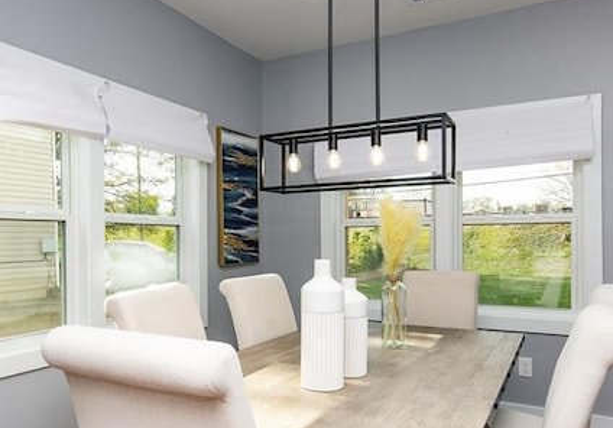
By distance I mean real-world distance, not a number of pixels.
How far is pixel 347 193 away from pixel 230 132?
1011 mm

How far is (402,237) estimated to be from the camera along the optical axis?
2093 millimetres

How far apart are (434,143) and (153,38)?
6.19 feet

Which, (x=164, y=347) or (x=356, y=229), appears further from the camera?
(x=356, y=229)

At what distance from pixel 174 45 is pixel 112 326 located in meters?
1.79

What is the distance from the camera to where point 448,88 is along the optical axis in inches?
143

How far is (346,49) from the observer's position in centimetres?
398

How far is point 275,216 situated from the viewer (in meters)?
4.19

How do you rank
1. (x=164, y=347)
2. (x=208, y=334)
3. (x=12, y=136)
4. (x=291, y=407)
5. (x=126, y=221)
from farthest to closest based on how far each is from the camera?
(x=208, y=334) > (x=126, y=221) > (x=12, y=136) > (x=291, y=407) > (x=164, y=347)

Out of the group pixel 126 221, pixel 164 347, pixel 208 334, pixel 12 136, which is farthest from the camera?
pixel 208 334

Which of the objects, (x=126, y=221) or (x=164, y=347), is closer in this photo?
(x=164, y=347)

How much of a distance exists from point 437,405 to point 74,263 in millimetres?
2011

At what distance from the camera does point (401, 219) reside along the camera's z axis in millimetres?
2091

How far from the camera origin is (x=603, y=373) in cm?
114

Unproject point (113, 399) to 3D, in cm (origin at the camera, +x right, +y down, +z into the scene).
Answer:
(-40, 39, 103)

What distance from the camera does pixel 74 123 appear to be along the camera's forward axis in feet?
8.21

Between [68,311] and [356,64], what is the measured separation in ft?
8.63

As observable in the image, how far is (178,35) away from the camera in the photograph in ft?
11.1

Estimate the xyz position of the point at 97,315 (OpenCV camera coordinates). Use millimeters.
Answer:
(-1108, 541, 2666)

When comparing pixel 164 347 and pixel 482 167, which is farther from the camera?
pixel 482 167

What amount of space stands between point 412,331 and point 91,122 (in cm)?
194

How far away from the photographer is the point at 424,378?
69.0 inches

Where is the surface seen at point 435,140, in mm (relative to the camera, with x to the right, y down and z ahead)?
(841, -471, 3434)
